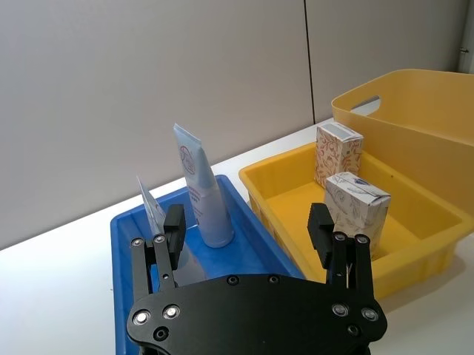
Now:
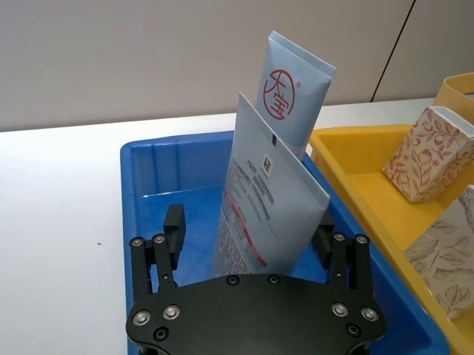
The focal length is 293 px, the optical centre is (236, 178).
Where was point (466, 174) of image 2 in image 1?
[363, 165]
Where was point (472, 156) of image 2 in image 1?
[356, 152]
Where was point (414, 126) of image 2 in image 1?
[316, 142]
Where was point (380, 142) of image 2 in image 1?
[298, 160]
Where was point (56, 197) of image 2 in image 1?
[80, 267]
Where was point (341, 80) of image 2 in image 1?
[279, 117]
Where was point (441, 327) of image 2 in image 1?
[306, 276]
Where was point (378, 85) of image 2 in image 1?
[313, 108]
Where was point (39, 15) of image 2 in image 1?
[48, 151]
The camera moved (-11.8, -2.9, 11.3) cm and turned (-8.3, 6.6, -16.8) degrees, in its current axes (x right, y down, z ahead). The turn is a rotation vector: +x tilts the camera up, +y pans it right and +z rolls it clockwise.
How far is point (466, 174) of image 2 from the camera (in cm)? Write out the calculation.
Same point in image 1: (363, 165)
Lens distortion: small
Corrected for the turn = (363, 165) rotated by (8.3, -6.6, 16.8) degrees = (330, 155)
Parallax in x = 330 - 466 = -136 px
Pixels from centre = 330 - 236 = 94 px
Depth = (focal length · move right - pixels from centre · move ahead) / parallax = (293 · (-11.8) - 94 · 11.3) / (-136) = (-3457.4 - 1062.2) / (-136) = -4519.6 / (-136) = 33.2 cm
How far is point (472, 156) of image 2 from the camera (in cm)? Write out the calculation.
Same point in image 1: (356, 152)
Lens distortion: small
Corrected for the turn = (356, 152) rotated by (8.3, -6.6, 16.8) degrees = (328, 141)
Parallax in x = 328 - 472 = -144 px
Pixels from centre = 328 - 236 = 92 px
Depth = (focal length · move right - pixels from centre · move ahead) / parallax = (293 · (-11.8) - 92 · 11.3) / (-144) = (-3457.4 - 1039.6) / (-144) = -4497 / (-144) = 31.2 cm
